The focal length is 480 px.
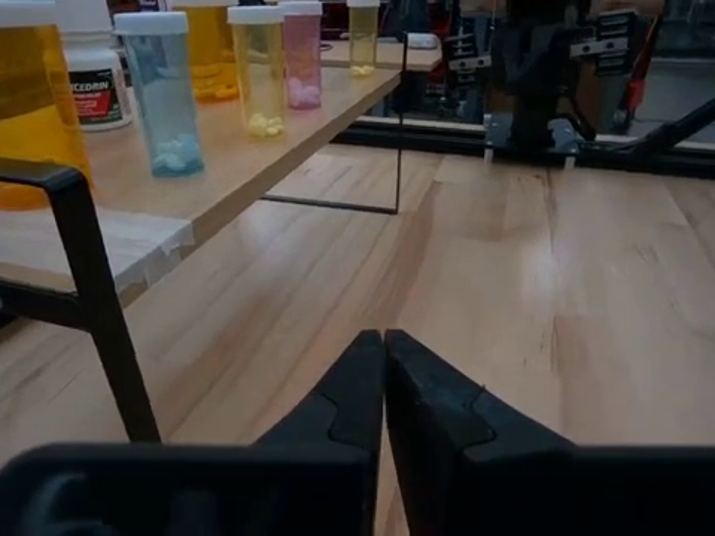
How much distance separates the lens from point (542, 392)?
303 mm

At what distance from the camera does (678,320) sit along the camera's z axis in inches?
14.55

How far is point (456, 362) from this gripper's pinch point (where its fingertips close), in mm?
229

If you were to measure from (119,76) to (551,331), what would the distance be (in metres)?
0.328

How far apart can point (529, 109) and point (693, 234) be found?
26.5 centimetres

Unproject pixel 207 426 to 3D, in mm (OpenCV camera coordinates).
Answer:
(-86, 91, 274)

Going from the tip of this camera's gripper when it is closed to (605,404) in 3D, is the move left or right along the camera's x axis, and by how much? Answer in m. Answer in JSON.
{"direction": "right", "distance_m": 0.144}

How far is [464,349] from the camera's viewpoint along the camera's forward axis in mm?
338

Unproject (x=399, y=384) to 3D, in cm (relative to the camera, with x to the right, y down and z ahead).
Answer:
(0.8, 2.1, 8.7)

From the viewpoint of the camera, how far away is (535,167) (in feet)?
2.207

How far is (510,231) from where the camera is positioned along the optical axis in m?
0.498

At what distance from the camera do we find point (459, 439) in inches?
2.41

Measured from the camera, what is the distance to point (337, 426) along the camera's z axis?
0.063 meters

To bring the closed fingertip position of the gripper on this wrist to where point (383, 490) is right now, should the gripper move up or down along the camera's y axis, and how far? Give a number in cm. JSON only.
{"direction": "down", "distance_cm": 9.2}

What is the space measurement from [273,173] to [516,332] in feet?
0.732

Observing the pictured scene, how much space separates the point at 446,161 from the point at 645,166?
26.7cm

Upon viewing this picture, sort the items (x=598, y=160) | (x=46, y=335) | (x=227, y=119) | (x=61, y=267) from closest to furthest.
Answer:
1. (x=61, y=267)
2. (x=227, y=119)
3. (x=46, y=335)
4. (x=598, y=160)

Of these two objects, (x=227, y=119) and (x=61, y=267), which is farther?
(x=227, y=119)

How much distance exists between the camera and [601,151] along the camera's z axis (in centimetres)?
67.3

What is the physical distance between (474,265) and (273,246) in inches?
7.47

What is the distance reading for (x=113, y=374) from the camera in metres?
0.136

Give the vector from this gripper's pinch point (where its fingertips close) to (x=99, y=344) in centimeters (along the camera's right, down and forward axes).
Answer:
(-7.8, 0.1, 2.0)

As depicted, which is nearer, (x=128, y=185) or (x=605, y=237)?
(x=128, y=185)

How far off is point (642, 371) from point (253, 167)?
282 mm

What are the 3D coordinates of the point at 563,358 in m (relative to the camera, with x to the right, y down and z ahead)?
(0.141, 0.062, 0.332)

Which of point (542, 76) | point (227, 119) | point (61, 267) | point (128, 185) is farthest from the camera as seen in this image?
point (542, 76)

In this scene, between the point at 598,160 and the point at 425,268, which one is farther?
the point at 598,160
